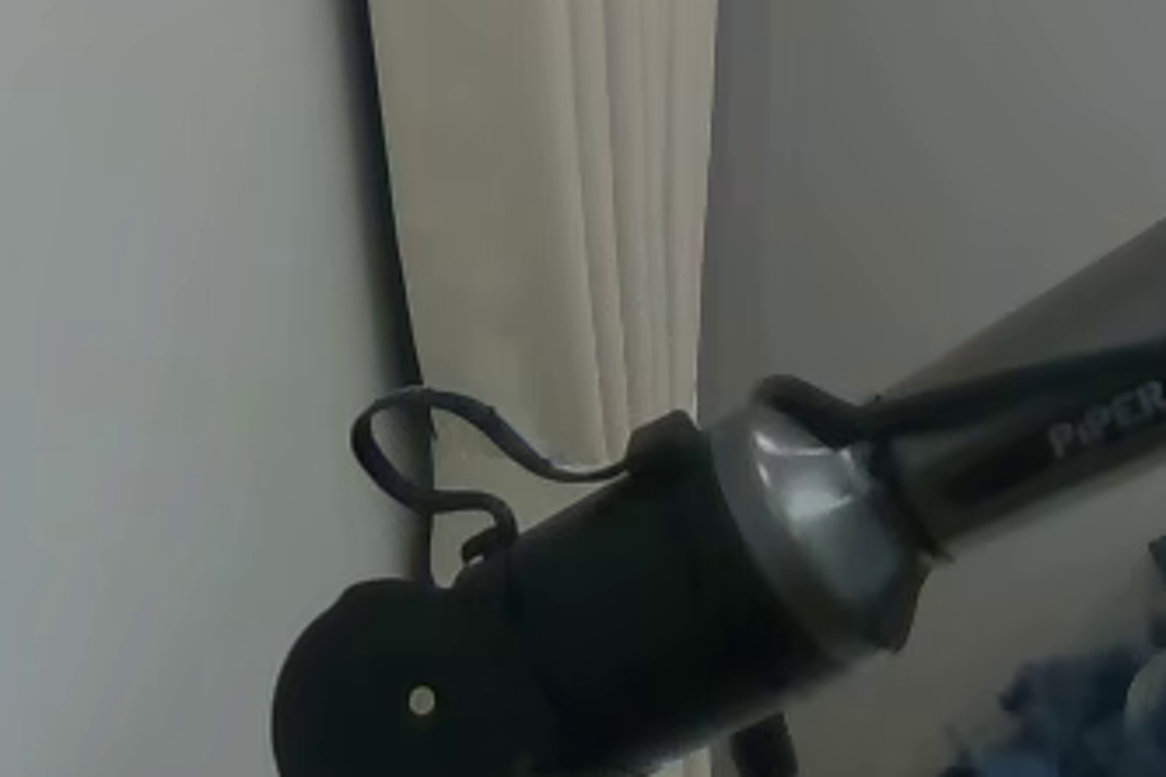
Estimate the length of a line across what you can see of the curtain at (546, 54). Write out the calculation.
True size ≈ 22.3 cm
Edge pixels: (376, 54), (712, 54)
Size in the image = 712 − 376 = 336 px
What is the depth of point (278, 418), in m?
1.333
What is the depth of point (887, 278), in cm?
149.0
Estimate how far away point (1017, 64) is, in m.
1.378
